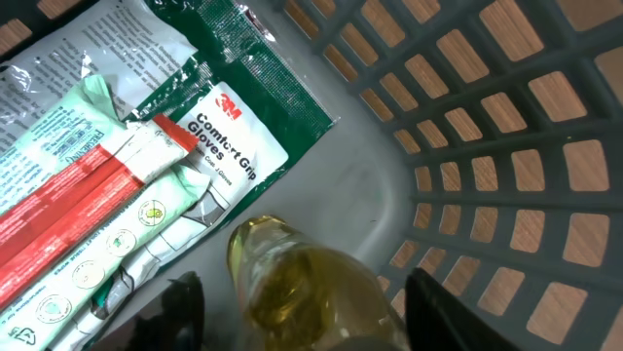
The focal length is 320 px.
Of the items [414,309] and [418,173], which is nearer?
[414,309]

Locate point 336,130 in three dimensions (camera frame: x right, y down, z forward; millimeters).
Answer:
(16, -31, 215)

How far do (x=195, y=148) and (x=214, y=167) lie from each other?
15 millimetres

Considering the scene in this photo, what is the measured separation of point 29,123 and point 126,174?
0.06 meters

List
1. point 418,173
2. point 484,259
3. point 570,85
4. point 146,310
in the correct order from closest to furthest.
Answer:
point 146,310
point 570,85
point 484,259
point 418,173

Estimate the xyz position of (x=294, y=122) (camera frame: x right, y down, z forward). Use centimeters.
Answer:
(-1.1, -3.4, 20.2)

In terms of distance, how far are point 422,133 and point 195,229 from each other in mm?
143

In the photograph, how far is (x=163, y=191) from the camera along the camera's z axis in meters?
0.16

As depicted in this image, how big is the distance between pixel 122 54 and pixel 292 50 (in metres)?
0.10

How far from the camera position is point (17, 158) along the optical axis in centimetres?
13.8

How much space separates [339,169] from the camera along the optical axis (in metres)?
0.22

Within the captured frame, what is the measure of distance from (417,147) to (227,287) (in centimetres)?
14.8

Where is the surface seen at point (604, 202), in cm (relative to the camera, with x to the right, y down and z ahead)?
(11.5, 1.0, 12.3)

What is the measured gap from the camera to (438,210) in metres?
0.20

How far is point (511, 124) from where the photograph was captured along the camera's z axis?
145 mm

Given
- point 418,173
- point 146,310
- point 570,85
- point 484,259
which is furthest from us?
point 418,173

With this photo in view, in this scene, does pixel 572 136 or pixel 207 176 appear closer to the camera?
pixel 572 136

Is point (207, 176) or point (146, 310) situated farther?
point (207, 176)

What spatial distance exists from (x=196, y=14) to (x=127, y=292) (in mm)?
155

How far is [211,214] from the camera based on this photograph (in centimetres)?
17.7

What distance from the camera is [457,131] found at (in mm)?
171

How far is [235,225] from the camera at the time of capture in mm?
194

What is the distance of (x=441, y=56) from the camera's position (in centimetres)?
14.4
